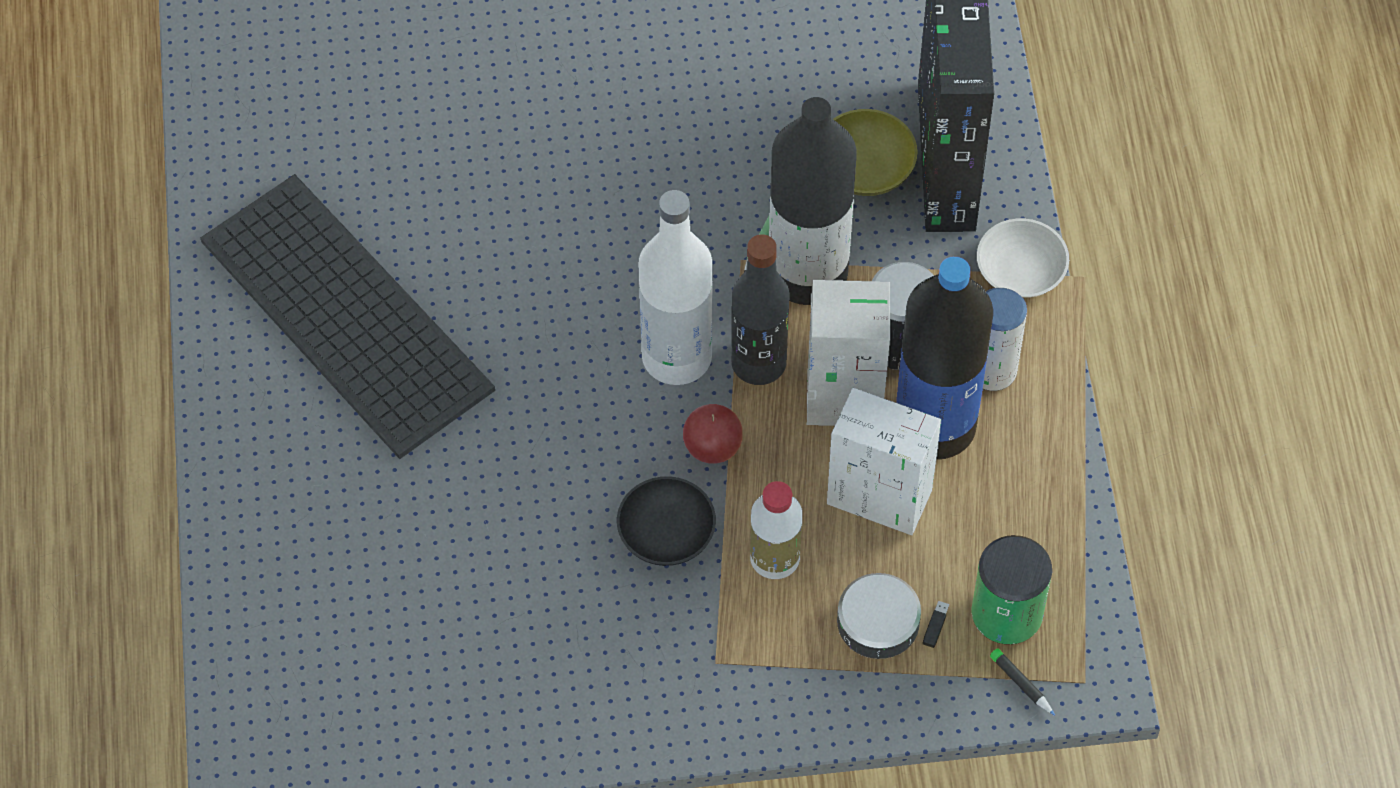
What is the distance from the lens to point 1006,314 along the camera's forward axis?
335.9 centimetres

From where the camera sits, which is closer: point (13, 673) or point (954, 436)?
point (954, 436)

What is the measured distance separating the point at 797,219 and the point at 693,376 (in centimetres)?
21.6

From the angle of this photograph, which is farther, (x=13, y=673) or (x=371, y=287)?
(x=13, y=673)

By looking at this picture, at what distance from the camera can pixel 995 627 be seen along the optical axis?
3289 millimetres

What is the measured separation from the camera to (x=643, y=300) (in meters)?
3.36

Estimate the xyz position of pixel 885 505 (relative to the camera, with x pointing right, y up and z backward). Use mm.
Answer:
(192, -116, -3349)

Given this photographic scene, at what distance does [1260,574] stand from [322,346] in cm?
146.3

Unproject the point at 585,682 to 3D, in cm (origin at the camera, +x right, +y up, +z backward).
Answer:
(-11.7, -29.5, -330.2)

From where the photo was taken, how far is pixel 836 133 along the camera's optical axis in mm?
3304

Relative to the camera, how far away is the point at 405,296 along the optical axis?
3.52 meters

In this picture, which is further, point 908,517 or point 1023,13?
point 1023,13

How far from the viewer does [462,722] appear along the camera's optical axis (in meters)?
3.28

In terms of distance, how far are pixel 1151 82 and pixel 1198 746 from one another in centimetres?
105.3

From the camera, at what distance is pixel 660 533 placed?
3382 millimetres

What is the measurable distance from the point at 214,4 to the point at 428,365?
0.56 metres

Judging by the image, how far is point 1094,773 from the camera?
4.18 metres
